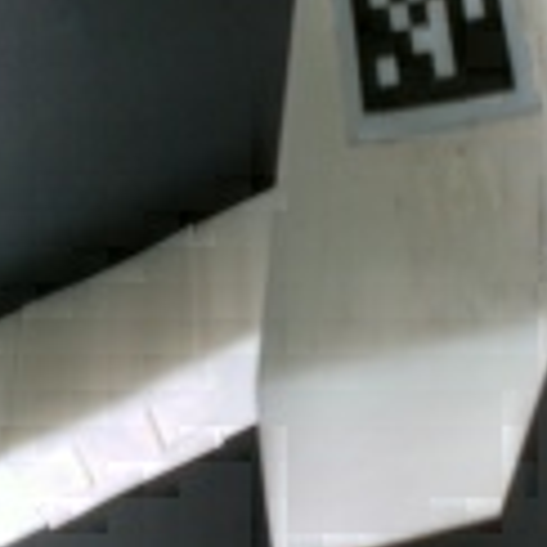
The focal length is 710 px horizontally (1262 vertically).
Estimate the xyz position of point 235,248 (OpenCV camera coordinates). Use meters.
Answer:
(-0.010, -0.004, 0.201)

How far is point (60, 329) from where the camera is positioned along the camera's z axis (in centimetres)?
20.6

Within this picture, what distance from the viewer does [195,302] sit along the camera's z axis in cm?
19.7

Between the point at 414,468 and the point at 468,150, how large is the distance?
0.025 metres

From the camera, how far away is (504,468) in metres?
0.095

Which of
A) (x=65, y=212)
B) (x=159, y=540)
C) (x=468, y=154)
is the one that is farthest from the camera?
(x=159, y=540)

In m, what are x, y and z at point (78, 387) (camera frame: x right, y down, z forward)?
(-0.051, 0.017, 0.196)

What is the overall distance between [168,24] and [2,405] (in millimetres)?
74

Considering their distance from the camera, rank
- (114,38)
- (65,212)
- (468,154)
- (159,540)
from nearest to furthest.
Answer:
(468,154) → (114,38) → (65,212) → (159,540)

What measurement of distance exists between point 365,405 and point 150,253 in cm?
13.7

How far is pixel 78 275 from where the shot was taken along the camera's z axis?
213 millimetres

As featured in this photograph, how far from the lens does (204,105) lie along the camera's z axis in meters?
0.193

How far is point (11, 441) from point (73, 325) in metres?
0.023

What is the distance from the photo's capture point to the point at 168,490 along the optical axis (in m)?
0.258

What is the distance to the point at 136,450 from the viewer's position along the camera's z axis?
7.74 inches

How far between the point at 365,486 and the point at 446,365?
0.019m

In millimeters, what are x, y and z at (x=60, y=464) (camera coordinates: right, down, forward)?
(-56, 29, 196)

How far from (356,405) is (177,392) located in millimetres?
115

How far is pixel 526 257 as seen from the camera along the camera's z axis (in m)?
0.080

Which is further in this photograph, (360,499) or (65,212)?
(65,212)

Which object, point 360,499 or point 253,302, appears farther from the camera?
point 253,302

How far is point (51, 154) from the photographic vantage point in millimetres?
195

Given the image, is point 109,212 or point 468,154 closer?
point 468,154
